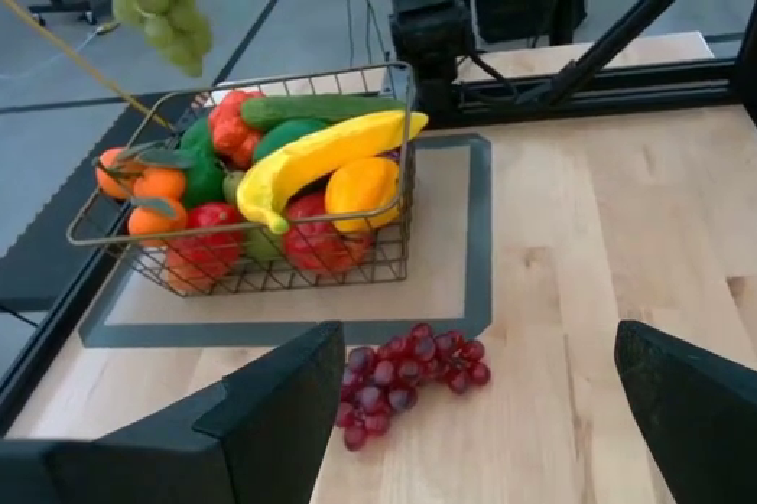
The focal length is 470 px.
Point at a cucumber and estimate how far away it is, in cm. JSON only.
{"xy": [332, 109], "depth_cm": 43.9}
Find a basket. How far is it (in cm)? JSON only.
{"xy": [233, 259], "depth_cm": 43.8}
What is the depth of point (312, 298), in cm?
45.3
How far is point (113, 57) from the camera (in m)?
3.090
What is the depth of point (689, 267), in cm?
41.0
